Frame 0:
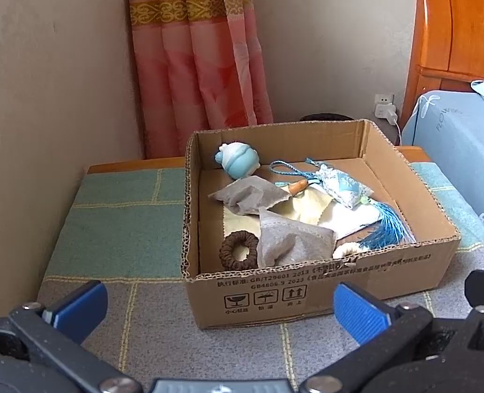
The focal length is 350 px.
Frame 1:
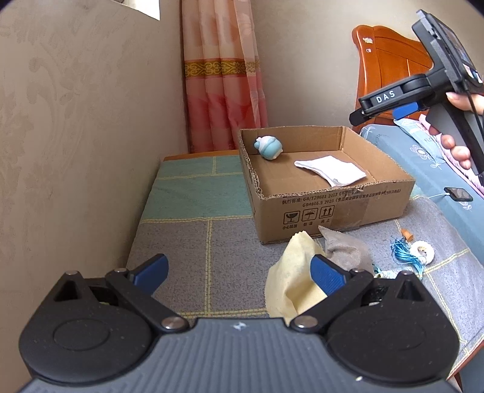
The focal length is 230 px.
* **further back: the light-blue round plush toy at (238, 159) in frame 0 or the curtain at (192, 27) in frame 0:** the curtain
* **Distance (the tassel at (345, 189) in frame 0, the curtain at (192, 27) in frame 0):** 58.2 cm
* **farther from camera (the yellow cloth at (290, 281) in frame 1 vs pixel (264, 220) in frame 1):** pixel (264, 220) in frame 1
